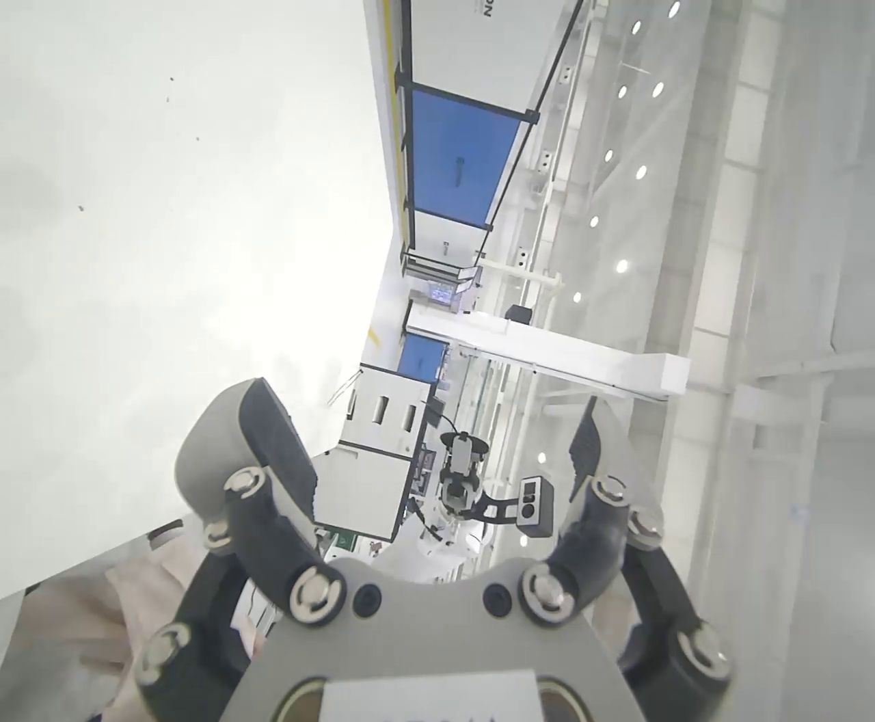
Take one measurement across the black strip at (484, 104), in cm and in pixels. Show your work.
Physical size ≈ 92.3 cm
Opposite edges: (411, 87), (538, 118)
Size in the image = √((538 - 411)² + (118 - 87)²) = 131 px
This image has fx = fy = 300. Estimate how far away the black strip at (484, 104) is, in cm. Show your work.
Depth = focal length × physical size / size in the image = 300 × 92.3 / 131 = 211.4 cm
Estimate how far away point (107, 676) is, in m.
0.528
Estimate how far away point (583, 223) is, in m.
5.611
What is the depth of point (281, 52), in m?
0.240
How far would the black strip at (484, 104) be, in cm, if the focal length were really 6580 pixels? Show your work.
Depth = focal length × physical size / size in the image = 6580 × 92.3 / 131 = 4636.1 cm
